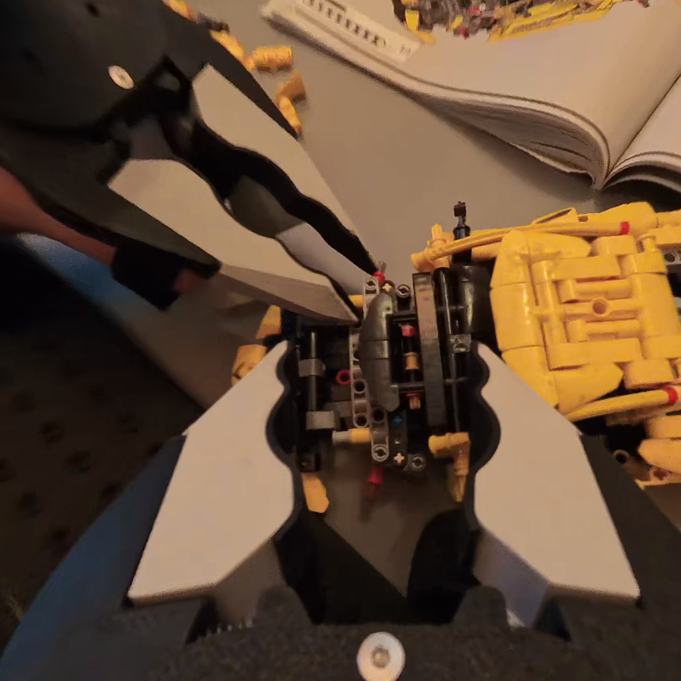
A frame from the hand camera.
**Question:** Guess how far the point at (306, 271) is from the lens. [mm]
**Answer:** It's 170 mm away.

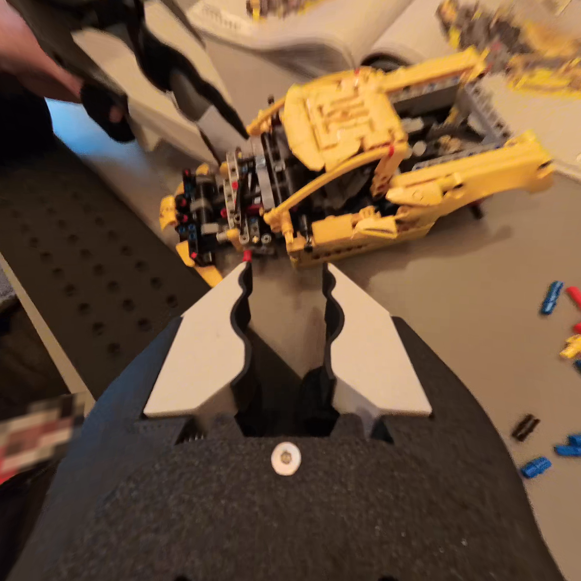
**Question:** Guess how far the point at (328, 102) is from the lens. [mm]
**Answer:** It's 145 mm away.

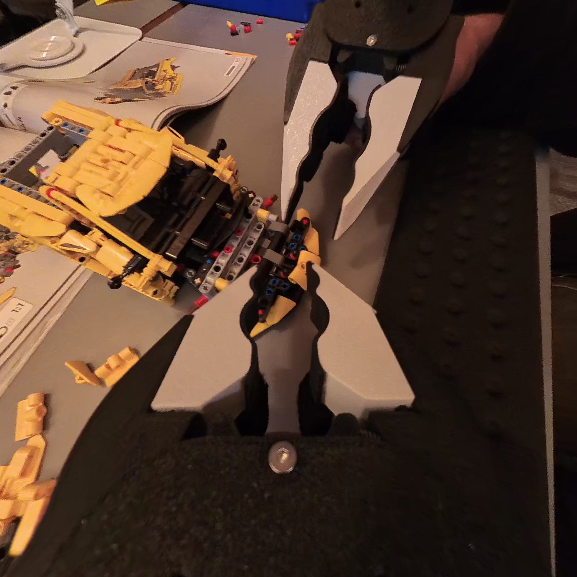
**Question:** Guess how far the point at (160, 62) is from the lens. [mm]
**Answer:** It's 343 mm away.

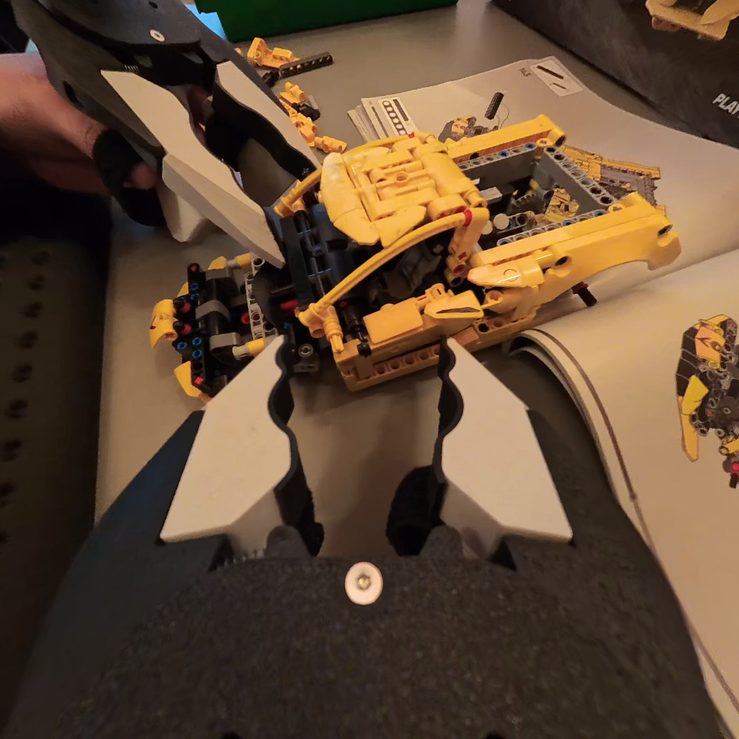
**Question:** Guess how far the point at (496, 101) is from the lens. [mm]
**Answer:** It's 274 mm away.

